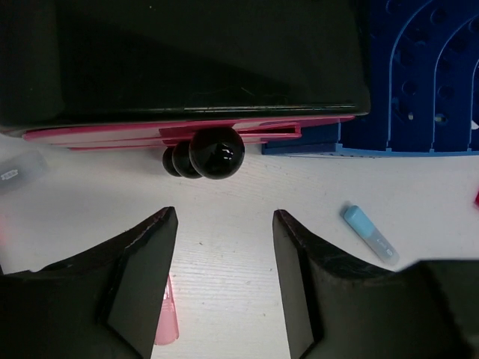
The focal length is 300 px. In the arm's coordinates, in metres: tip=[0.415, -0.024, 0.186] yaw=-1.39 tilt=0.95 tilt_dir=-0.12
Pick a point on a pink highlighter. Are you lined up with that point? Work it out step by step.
Pink highlighter: pixel (166, 322)
Going straight down, the gripper lands at: (168, 198)
Error right in the image ≈ -0.003 m
Error up in the image ≈ -0.128 m
Image right, in the arm's axes = (cos(yaw), sin(yaw)) = (cos(-1.39), sin(-1.39)) = (0.180, -0.984)
Image up, in the arm's axes = (-sin(yaw), cos(yaw)) = (0.984, 0.180)
Move = error right × image right + error up × image up = -0.003 × (0.180, -0.984) + (-0.128) × (0.984, 0.180) = (-0.126, -0.020) m
Goal = tip + move = (0.415, -0.024) + (-0.126, -0.020) = (0.289, -0.044) m
Distance to move = √((-0.126)² + (-0.020)²) = 0.128 m
Lined up (within 0.02 m)? 0.128 ≥ 0.02, so no
